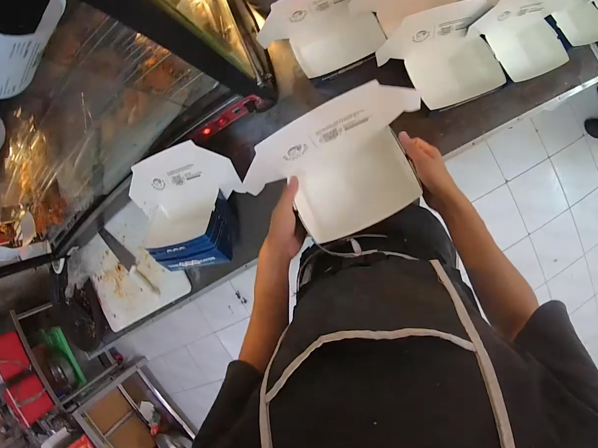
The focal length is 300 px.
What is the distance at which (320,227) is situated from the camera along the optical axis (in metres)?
0.548

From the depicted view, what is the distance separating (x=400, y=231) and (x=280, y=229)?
0.193 meters

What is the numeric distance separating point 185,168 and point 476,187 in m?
1.244

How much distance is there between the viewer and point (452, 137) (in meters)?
0.557

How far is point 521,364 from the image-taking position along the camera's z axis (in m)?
0.174

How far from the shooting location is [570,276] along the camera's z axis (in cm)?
113.4

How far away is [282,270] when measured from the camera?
46.1 centimetres

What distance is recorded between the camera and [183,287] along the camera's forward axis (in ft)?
2.441

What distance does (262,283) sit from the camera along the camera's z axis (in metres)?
0.447

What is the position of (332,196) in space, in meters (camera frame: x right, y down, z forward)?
(0.059, -0.050, 0.539)

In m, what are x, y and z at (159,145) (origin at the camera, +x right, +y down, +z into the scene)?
(-0.305, -0.159, 0.585)

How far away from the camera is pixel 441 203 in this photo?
394 millimetres

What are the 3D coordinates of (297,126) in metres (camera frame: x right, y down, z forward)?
(-0.005, -0.119, 0.359)

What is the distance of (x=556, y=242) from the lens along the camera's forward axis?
113.4 cm

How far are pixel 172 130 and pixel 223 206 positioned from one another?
19.4 cm

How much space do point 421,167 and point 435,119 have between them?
210 millimetres
